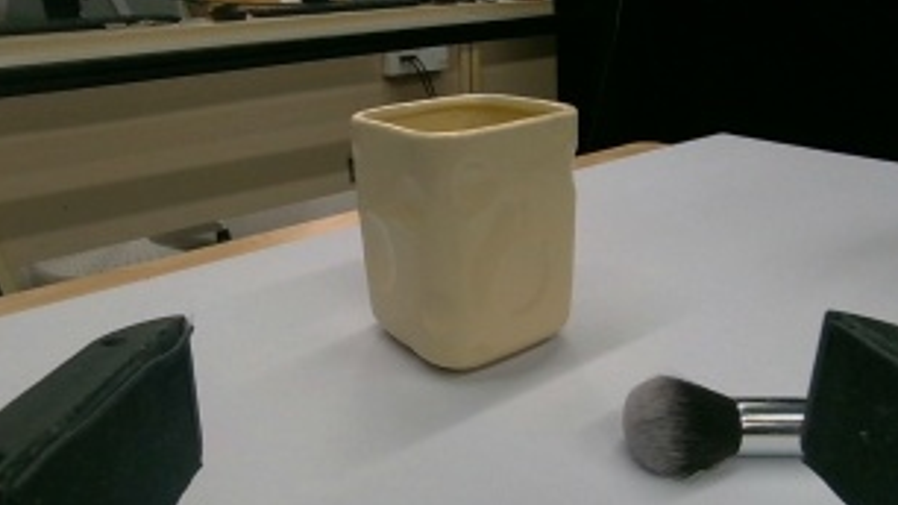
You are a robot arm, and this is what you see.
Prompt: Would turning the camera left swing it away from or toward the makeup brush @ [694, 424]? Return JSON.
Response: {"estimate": "away from"}

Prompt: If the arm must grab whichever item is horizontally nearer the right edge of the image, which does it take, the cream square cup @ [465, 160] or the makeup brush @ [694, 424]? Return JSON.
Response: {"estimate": "the makeup brush"}

